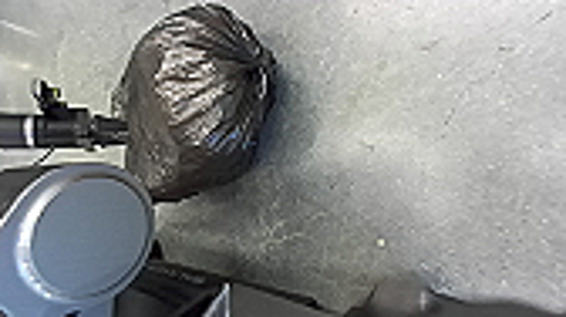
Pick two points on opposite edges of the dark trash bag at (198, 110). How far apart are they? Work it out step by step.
Real size ~ 23.0 cm
Edge pixels: (137, 49), (251, 164)
Size in pixels = sqrt((251 - 137)**2 + (164 - 49)**2) = 162 px
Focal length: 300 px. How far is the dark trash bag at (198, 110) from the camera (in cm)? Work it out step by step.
Distance = focal length * real size / size in pixels = 300 * 23.0 / 162 = 42.6 cm
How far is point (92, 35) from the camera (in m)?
0.897
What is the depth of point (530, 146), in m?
0.335
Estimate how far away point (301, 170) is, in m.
0.495
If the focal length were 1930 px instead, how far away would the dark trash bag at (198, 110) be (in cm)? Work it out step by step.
Distance = focal length * real size / size in pixels = 1930 * 23.0 / 162 = 274.0 cm
